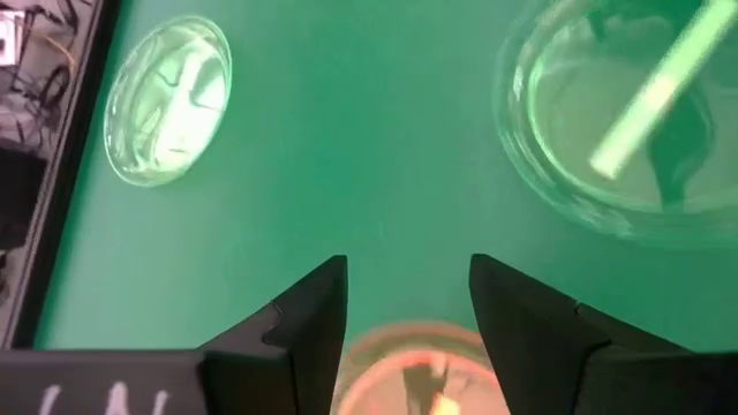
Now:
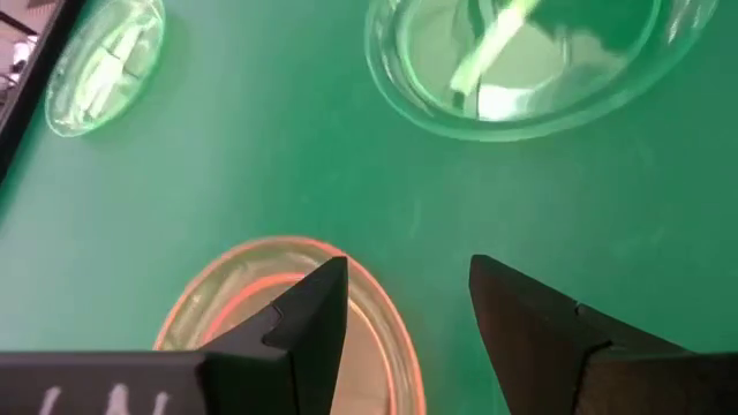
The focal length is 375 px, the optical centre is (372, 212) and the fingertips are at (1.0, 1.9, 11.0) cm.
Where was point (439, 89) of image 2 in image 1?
[576, 165]
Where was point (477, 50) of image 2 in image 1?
[621, 129]
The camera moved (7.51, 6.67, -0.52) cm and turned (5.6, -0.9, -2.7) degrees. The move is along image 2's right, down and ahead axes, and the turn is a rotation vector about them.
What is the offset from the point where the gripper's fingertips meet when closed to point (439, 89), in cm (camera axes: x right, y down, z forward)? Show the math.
In image 1: (576, 165)
Lens distortion: small
With the camera's turn undone = (576, 165) rotated by (-5.6, 0.9, 2.7) degrees = (584, 211)
Shift in x = 584 − 439 = 145 px
Pixels from centre = 584 − 372 = 212 px
Depth = (focal length × move right − pixels from centre × move ahead) ÷ shift = (375 × 7.51 − 212 × (-0.52)) ÷ 145 = (2816.25 − (-110.24)) ÷ 145 = 2926.49 ÷ 145 = 20.2 cm
Right of the camera = (x − centre x) × depth ÷ focal length = (439 − 372) × 20.2 ÷ 375 = 3.6 cm
Down from the camera = (y − centre y) × depth ÷ focal length = (89 − 212) × 20.2 ÷ 375 = -6.6 cm
From the fingertips = (right, down, depth) − fingertips = (3.6, -6.6, 20.2) − (1.0, 1.9, 11.0) = (2.6, -8.5, 9.2) cm
If I closed now, would that point be between the fingertips? no
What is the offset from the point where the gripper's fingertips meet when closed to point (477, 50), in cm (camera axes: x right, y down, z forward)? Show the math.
In image 1: (621, 129)
Lens distortion: small
With the camera's turn undone = (621, 129) rotated by (-5.6, 0.9, 2.7) degrees = (628, 178)
Shift in x = 628 − 477 = 151 px
Pixels from centre = 628 − 372 = 256 px
Depth = (focal length × move right − pixels from centre × move ahead) ÷ shift = (375 × 7.51 − 256 × (-0.52)) ÷ 151 = (2816.25 − (-133.12)) ÷ 151 = 2949.37 ÷ 151 = 19.5 cm
Right of the camera ≈ 5.6 cm
Down from the camera ≈ -8.5 cm
From the fingertips = (right, down, depth) − fingertips = (5.6, -8.5, 19.5) − (1.0, 1.9, 11.0) = (4.6, -10.4, 8.5) cm
If I closed now, would that point be between the fingertips? no
